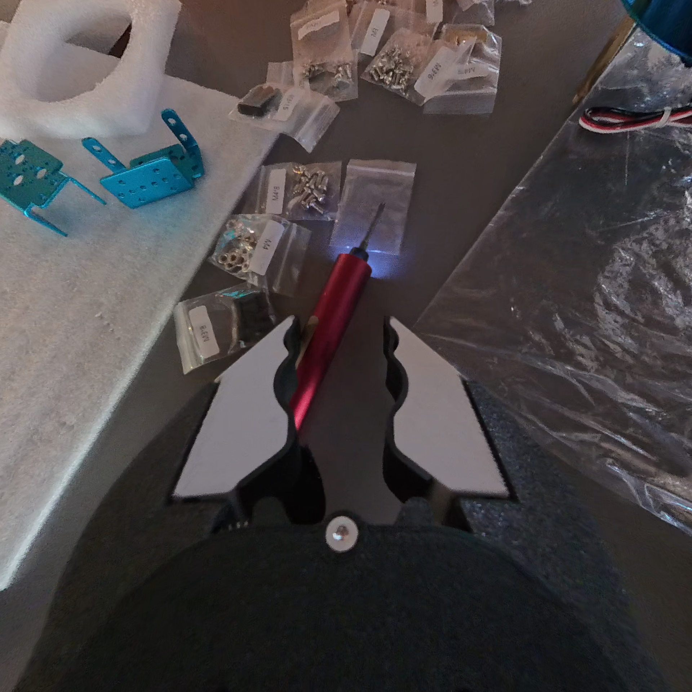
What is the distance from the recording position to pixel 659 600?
0.120 metres

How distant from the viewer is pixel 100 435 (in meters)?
0.164

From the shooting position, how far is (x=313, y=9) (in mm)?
202

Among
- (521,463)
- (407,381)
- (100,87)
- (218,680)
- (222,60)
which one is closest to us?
(218,680)

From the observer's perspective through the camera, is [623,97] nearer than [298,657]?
No

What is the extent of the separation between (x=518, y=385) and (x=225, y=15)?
0.325 m

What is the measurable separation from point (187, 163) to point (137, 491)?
0.201 m

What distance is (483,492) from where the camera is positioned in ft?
0.204

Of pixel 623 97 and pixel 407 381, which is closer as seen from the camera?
pixel 407 381

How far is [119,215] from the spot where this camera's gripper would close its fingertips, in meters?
0.165

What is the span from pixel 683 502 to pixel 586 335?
7.9 cm

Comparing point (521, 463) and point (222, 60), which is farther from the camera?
point (222, 60)

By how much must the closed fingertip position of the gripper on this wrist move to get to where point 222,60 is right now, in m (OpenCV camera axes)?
(-0.088, -0.189, 0.054)

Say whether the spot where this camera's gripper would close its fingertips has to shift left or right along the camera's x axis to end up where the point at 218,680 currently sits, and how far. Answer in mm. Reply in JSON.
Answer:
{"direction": "left", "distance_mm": 16}

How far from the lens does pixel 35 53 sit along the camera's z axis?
0.211 metres

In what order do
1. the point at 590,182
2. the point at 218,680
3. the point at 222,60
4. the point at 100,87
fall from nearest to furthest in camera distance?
the point at 218,680 → the point at 590,182 → the point at 100,87 → the point at 222,60

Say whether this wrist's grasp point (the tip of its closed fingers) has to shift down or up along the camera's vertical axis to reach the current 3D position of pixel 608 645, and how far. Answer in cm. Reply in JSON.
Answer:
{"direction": "down", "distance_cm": 5.8}

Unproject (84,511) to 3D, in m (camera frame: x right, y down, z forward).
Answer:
(-0.141, 0.089, 0.157)

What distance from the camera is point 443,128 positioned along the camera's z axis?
17.5cm

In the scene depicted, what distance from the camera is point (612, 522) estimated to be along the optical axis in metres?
0.127

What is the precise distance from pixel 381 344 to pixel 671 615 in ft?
0.534

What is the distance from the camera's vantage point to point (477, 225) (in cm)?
16.1

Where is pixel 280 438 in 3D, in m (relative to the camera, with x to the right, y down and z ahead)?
(-0.016, 0.023, 0.073)

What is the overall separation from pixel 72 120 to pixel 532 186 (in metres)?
0.287

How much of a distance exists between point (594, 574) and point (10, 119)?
0.355 meters

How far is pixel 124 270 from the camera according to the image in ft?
0.587

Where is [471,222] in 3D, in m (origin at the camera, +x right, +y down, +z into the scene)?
(0.070, -0.069, 0.162)
